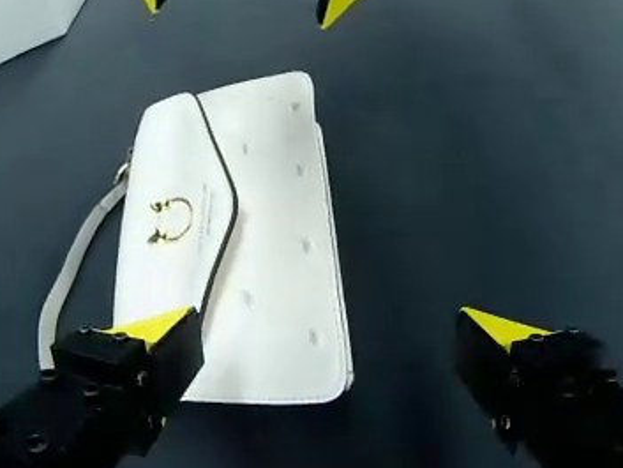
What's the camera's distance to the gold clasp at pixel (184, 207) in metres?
0.212

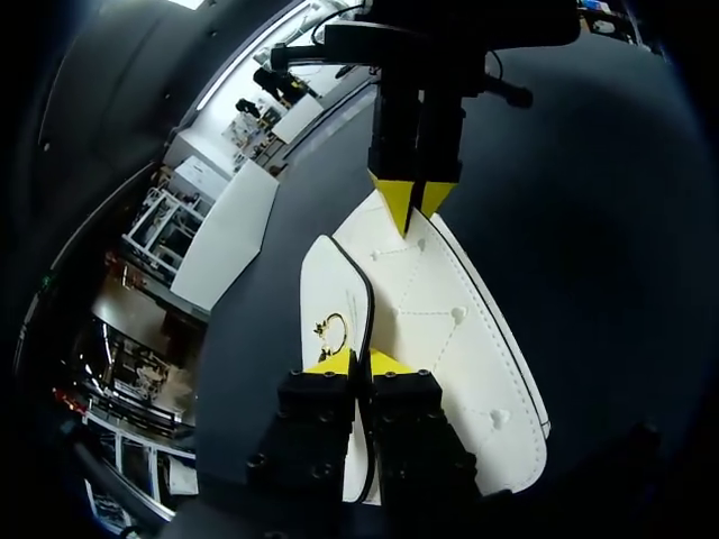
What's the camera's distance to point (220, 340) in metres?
0.439

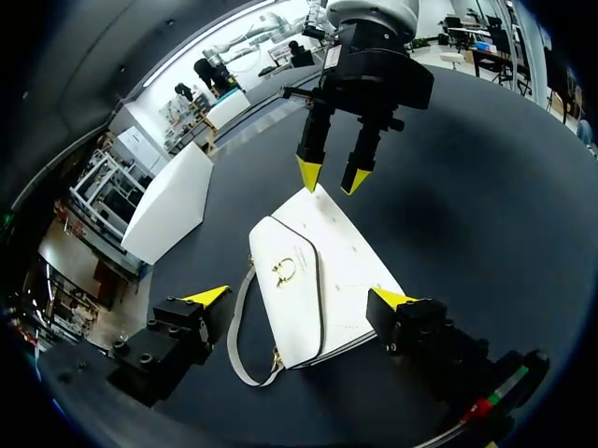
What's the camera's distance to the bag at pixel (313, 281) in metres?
0.192

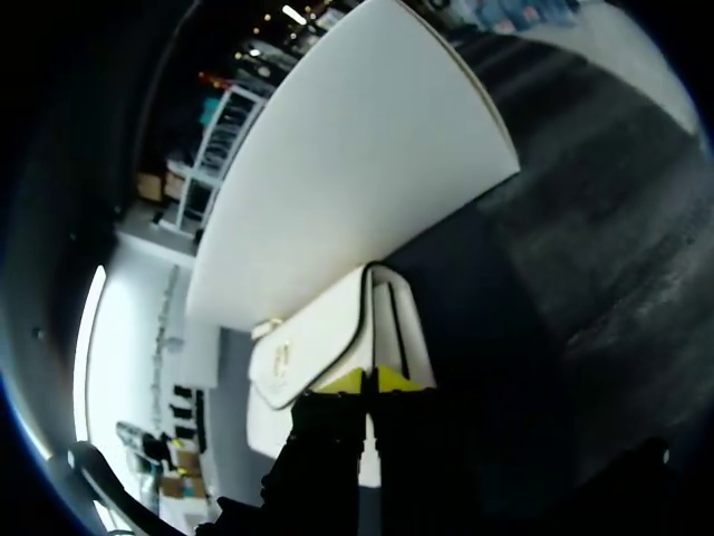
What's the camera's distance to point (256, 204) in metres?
0.138

